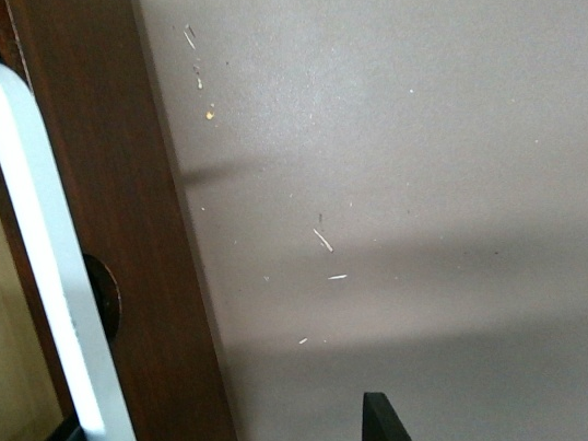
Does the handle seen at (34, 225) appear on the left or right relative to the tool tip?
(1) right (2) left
(2) left
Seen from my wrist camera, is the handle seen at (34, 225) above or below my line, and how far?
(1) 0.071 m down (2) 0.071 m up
(2) 0.071 m up
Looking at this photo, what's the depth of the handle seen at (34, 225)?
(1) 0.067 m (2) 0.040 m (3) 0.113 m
(3) 0.113 m
